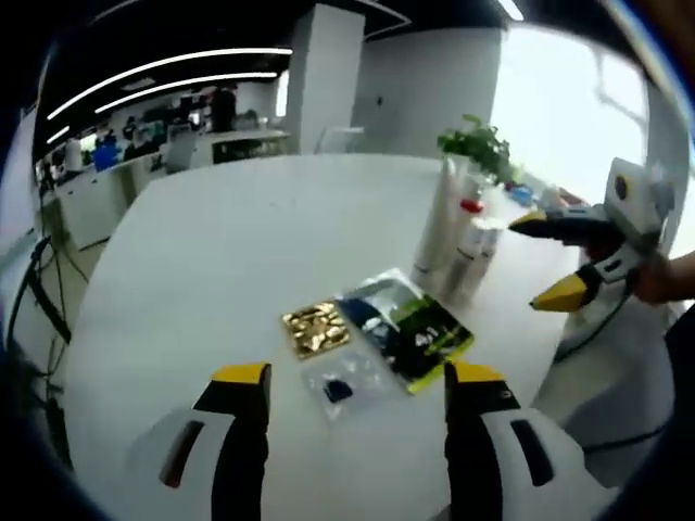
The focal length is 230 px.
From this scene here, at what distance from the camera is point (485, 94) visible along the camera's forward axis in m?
1.718

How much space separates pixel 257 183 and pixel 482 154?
0.872 m

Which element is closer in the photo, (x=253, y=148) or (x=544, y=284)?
(x=544, y=284)

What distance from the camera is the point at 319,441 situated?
147 mm

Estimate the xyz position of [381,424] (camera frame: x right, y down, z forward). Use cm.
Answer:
(2.5, 14.7, 16.5)

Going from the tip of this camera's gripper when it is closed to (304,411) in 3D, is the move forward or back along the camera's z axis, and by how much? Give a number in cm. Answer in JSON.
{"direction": "forward", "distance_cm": 4.4}

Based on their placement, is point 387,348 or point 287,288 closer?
point 387,348

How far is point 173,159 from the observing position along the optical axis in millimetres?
1402

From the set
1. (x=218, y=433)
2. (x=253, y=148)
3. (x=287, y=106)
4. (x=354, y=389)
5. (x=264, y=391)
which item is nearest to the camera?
(x=218, y=433)

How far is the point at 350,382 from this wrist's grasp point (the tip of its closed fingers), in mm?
100

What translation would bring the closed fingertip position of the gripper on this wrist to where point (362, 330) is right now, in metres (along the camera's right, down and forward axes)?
(0.013, 0.029, 0.126)

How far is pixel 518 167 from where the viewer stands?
129.9 centimetres

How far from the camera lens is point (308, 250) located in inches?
14.68

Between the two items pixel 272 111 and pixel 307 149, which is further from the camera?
pixel 272 111

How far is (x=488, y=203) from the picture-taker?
0.801 meters

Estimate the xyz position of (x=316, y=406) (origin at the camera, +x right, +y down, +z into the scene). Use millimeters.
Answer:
(-32, 132, 175)

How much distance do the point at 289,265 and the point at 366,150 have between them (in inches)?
140.30

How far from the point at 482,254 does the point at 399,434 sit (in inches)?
8.94

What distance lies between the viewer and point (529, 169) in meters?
1.673

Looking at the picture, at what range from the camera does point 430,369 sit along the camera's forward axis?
0.214 meters

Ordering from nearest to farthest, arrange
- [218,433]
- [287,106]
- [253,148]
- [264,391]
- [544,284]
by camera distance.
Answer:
[218,433] → [264,391] → [544,284] → [287,106] → [253,148]

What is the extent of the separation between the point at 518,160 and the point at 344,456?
102.13 inches

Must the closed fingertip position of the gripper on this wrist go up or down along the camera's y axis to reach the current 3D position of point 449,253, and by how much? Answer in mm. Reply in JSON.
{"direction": "up", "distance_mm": 58}

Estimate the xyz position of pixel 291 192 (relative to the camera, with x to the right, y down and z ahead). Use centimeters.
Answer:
(-16.3, -17.8, 58.5)

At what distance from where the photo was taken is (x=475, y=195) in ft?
0.889

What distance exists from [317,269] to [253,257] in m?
0.106

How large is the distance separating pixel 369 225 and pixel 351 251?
0.109 m
